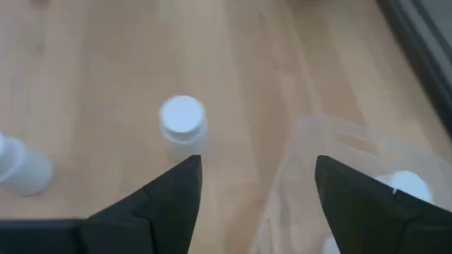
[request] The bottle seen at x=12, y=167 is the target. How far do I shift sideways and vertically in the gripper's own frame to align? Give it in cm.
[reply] left: 18.3 cm, down: 4.3 cm
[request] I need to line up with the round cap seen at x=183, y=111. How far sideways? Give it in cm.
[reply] left: 5.2 cm
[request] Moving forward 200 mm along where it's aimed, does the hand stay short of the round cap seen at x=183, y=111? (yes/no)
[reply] no
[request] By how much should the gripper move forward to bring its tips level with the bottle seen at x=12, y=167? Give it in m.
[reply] about 0.085 m
